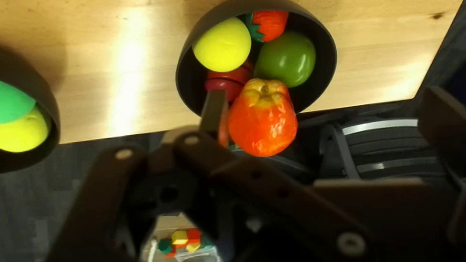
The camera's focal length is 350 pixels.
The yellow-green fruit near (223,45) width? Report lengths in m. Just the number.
0.057
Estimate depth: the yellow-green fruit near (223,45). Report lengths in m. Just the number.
0.340
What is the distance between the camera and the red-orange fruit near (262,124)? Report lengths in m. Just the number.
0.351
